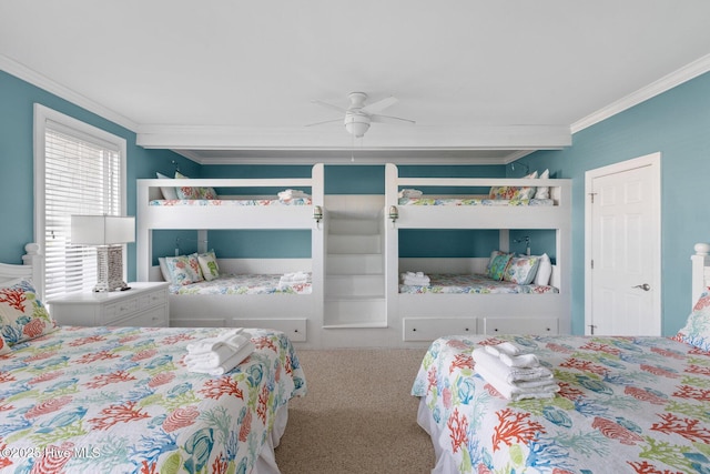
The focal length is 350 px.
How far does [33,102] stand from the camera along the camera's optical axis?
2.61 metres

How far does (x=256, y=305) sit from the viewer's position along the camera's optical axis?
12.4ft

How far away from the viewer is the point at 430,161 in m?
5.16

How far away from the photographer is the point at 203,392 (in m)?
1.35

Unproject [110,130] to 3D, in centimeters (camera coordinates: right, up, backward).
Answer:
(-239, 104, -346)

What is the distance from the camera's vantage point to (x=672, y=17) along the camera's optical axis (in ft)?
6.16

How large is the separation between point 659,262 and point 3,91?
488 centimetres

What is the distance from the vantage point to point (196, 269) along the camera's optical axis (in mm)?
4371

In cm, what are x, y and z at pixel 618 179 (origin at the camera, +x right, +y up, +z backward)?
(238, 52, -320)

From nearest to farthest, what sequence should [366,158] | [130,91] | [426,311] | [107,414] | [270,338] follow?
[107,414] → [270,338] → [130,91] → [426,311] → [366,158]

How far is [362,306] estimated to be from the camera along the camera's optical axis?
3.93 metres

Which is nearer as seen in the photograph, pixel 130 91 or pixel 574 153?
pixel 130 91

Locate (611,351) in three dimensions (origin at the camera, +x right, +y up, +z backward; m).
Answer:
(1.39, -0.62, -1.93)

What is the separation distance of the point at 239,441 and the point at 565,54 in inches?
111

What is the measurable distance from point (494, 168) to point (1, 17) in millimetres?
5213

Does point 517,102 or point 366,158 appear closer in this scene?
point 517,102

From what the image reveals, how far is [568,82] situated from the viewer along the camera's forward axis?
272 cm

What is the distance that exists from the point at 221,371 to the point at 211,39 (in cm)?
187

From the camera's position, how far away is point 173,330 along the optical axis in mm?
2197

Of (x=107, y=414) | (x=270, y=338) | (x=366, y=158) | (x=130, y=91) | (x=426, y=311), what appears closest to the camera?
(x=107, y=414)

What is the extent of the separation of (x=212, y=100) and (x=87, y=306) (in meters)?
1.92

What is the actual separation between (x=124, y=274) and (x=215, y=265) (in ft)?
3.72

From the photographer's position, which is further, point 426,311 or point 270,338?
point 426,311
